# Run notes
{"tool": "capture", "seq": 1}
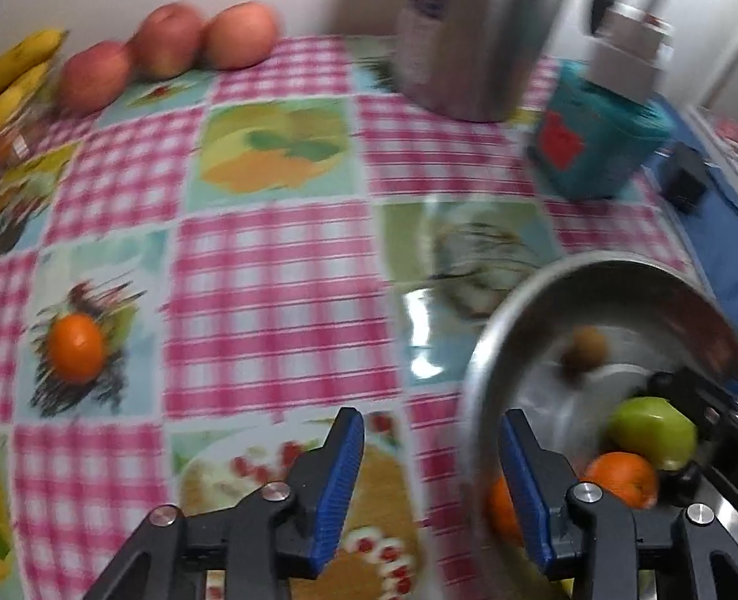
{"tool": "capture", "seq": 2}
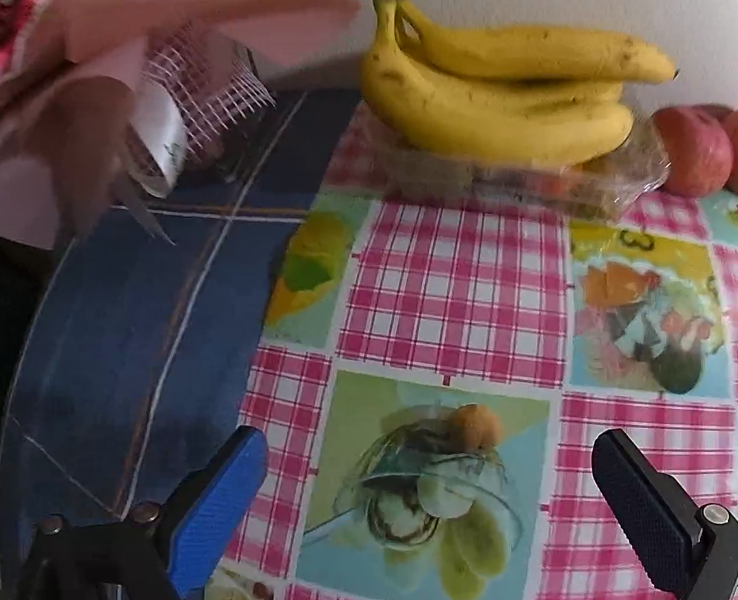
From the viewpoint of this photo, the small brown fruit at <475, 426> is 162 mm away.
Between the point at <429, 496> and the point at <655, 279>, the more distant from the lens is the point at <655, 279>.
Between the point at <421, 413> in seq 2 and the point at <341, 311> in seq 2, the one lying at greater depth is the point at <341, 311> in seq 2.
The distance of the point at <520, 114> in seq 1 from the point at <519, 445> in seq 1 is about 315 mm.
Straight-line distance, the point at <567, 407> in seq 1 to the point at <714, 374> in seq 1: 128 mm.
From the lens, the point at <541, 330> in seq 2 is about 195 mm away.
